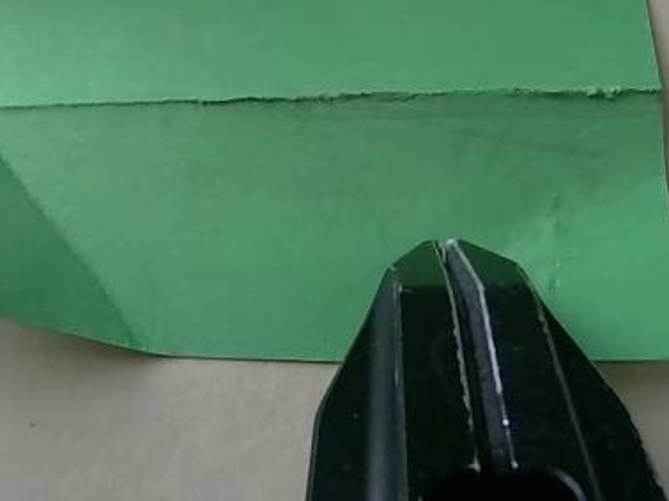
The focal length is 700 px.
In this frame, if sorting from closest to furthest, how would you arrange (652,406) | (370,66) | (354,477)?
(354,477)
(652,406)
(370,66)

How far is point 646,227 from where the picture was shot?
0.340ft

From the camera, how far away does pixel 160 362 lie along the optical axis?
101 mm

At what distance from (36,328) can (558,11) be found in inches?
3.91

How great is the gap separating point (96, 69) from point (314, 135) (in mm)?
41

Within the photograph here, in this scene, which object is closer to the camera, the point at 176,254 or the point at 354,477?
the point at 354,477

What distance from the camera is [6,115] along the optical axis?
0.391 feet

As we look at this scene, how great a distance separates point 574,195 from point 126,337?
0.231ft

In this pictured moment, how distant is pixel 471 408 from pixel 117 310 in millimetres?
60

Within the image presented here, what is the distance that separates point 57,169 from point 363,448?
76 mm

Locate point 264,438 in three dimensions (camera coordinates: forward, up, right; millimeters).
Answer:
(96, -25, -9)

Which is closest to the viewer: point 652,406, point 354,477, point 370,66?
point 354,477

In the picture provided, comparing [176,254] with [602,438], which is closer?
[602,438]

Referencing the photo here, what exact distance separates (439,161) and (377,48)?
2.5 centimetres

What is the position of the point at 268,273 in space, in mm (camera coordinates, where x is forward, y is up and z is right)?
(105, -3, -10)

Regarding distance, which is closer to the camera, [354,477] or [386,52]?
[354,477]

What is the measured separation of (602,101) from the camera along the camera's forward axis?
11.2 cm

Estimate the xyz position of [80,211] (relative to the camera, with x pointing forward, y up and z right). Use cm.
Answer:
(11.1, 0.6, -3.9)

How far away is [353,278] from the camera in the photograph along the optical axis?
104mm

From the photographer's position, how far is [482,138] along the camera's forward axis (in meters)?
0.110

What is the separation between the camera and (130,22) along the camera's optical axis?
0.128 metres

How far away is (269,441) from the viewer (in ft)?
0.313

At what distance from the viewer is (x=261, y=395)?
9.8 cm
